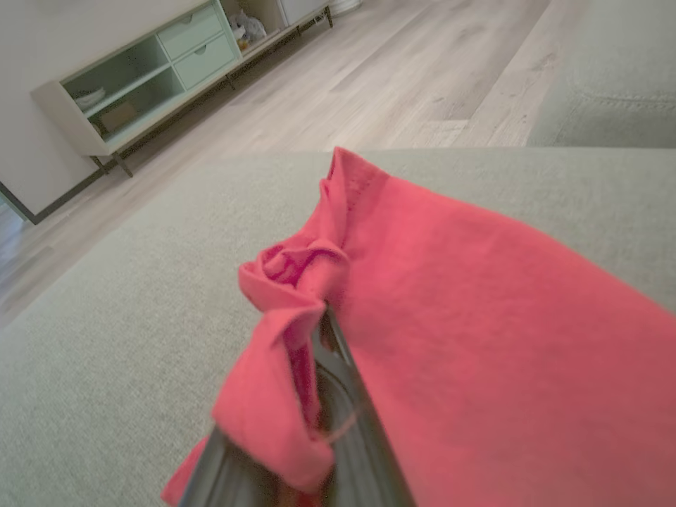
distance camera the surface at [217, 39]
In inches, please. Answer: 75.4 in or so.
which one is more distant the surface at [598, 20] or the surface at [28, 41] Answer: It's the surface at [28, 41].
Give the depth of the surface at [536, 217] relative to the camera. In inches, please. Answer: Its depth is about 8.1 in.
